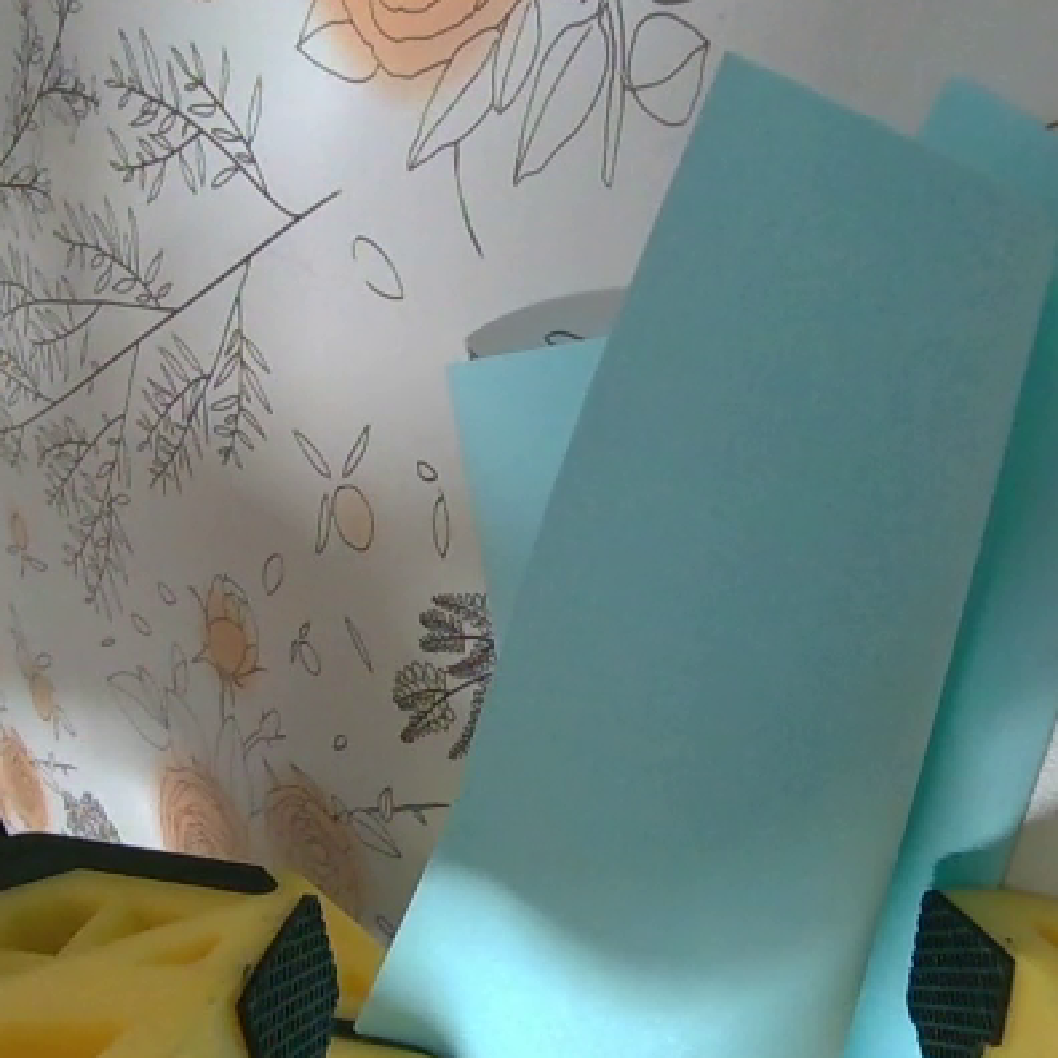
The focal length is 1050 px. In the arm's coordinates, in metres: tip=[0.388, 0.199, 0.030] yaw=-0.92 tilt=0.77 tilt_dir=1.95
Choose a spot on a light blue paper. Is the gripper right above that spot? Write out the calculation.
Light blue paper: pixel (629, 949)
Where the gripper would land: (630, 939)
Offset right in the picture: about 0.003 m
Offset up in the picture: about 0.003 m
Picture right, in the arm's axes = (cos(yaw), sin(yaw)) = (cos(-0.92), sin(-0.92)) = (0.606, -0.796)
Picture up, in the arm's axes = (-sin(yaw), cos(yaw)) = (0.796, 0.606)
Move = offset right * picture right + offset up * picture up = 0.003 * (0.606, -0.796) + 0.003 * (0.796, 0.606) = (0.004, -0.001) m
New position = tip + move = (0.388, 0.199) + (0.004, -0.001) = (0.392, 0.198) m
Distance to move = sqrt(0.004^2 + (-0.001)^2) = 0.004 m
Lined up (within 0.02 m)? 0.004 < 0.02, so yes
